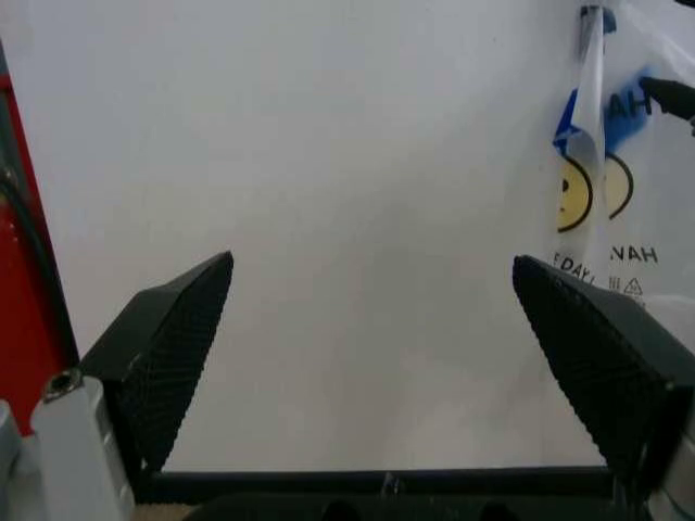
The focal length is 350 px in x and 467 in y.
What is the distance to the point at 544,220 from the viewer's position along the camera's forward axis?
0.498 m

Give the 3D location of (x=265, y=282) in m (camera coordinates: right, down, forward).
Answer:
(-0.123, 0.021, 0.541)

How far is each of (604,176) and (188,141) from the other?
1.907ft

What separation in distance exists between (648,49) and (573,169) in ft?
0.437

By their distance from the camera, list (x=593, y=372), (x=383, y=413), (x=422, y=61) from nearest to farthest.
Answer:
1. (x=593, y=372)
2. (x=422, y=61)
3. (x=383, y=413)

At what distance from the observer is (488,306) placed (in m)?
0.531

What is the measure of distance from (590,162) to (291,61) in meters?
0.418

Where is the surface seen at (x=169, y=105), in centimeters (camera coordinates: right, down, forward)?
(-24.6, -16.7, 48.7)

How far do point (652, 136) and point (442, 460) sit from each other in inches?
18.50

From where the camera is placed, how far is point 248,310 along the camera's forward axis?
1.816 ft

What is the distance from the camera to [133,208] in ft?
1.724

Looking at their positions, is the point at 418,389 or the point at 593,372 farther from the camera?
the point at 418,389

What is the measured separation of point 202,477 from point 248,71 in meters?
0.525

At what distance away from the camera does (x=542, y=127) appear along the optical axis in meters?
0.470

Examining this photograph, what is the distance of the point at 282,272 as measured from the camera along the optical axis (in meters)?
0.536

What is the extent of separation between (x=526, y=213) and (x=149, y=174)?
0.546 meters

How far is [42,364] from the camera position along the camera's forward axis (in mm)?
589

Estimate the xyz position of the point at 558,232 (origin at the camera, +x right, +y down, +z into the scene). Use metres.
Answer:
(0.305, -0.035, 0.501)

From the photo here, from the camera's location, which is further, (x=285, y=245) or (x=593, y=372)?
(x=285, y=245)

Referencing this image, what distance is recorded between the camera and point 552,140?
1.553ft

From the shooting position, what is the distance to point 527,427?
577 millimetres

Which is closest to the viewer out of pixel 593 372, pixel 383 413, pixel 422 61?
pixel 593 372
